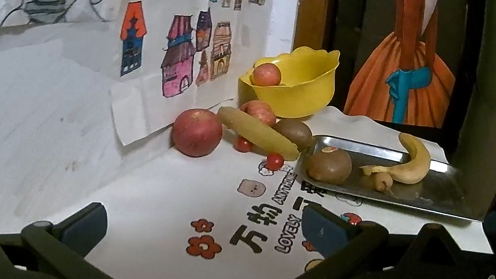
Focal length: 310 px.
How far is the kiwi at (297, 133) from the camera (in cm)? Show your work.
True size ≈ 6.1 cm
Edge pixels: (281, 119), (311, 144)
Size in pixels = sqrt((311 - 281)^2 + (144 - 119)^2) = 39 px
Depth = focal length * true size / size in pixels = 310 * 6.1 / 39 = 48.5 cm
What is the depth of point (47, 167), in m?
0.249
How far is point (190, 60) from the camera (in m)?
0.428
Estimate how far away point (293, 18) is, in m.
0.740
